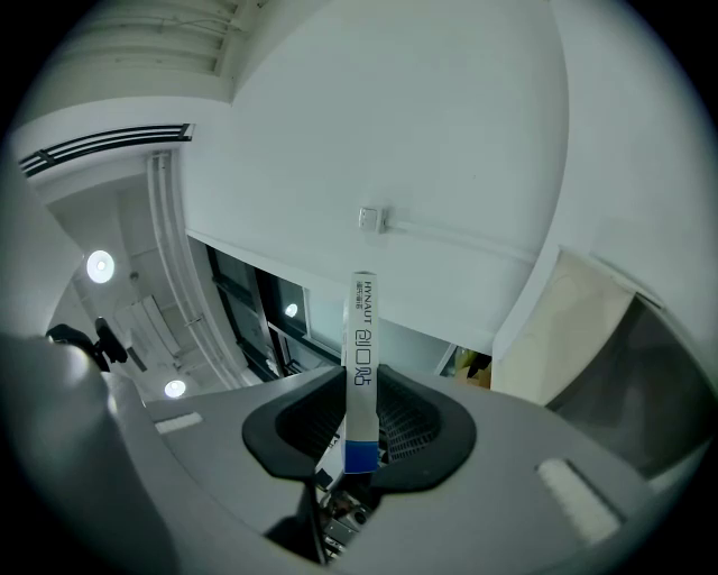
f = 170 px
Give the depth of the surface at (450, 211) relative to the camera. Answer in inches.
In this image, the depth of the surface at (450, 211) is roughly 17.3 inches.
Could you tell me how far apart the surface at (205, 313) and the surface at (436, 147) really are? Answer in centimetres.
The distance from the surface at (205, 313) to the surface at (436, 147) is 444.3 centimetres.
